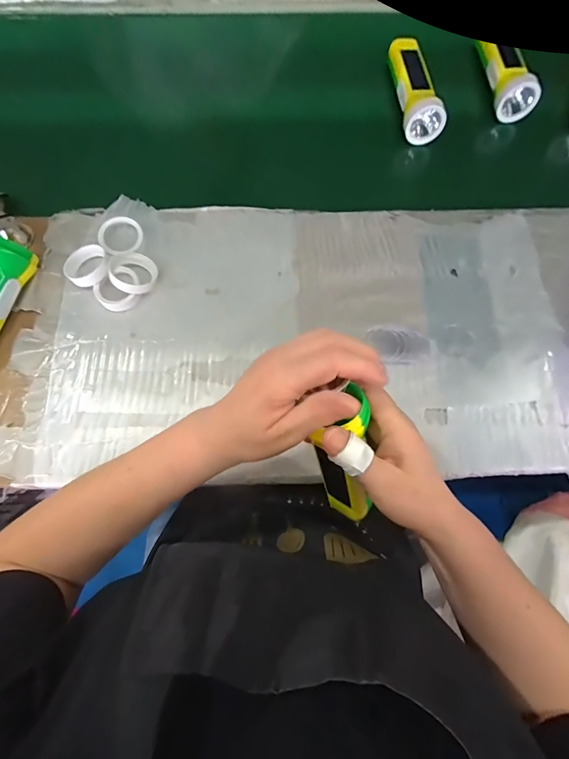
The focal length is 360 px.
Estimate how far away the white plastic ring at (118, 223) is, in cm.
43.9
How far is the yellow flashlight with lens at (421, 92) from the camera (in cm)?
51.3
